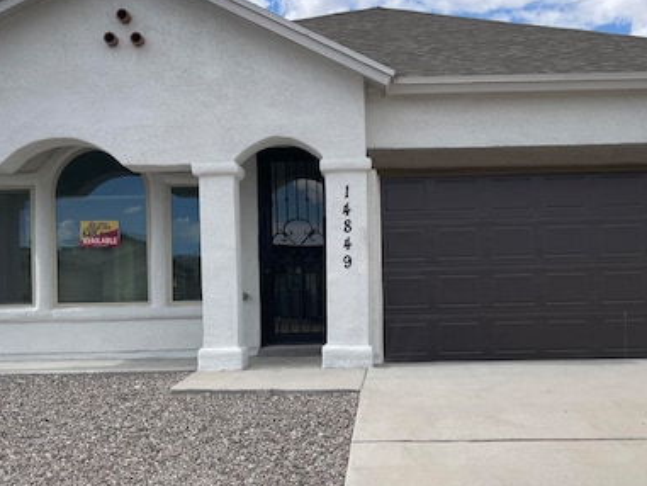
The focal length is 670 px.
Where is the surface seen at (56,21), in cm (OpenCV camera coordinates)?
(-359, -298, 971)

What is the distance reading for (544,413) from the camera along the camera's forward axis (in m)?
6.19

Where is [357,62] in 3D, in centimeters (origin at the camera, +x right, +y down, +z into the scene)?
(46, -234, 896)

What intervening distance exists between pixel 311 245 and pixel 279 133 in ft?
7.49

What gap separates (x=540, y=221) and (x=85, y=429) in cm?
651

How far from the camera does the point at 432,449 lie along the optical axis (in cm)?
521

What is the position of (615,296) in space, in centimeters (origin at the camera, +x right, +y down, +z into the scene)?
(417, 76, 923)

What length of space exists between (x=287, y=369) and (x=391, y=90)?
4.14 meters

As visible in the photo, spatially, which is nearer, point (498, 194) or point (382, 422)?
point (382, 422)

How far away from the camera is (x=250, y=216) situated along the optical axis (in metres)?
10.8

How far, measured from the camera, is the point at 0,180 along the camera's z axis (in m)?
11.3

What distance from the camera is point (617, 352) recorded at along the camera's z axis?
30.1ft

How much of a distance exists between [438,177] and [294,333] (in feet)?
11.5

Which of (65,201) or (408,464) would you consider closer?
(408,464)

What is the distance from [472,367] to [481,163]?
9.41 feet

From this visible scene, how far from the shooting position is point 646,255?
923 centimetres

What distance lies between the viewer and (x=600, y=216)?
937cm

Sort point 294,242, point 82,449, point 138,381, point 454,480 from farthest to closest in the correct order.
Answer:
point 294,242 > point 138,381 > point 82,449 > point 454,480

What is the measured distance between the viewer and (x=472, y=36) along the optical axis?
11.8 meters

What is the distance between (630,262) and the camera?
9244 millimetres

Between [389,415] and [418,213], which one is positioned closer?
[389,415]

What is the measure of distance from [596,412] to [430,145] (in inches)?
185

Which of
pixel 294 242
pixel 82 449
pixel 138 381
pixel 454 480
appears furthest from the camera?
pixel 294 242
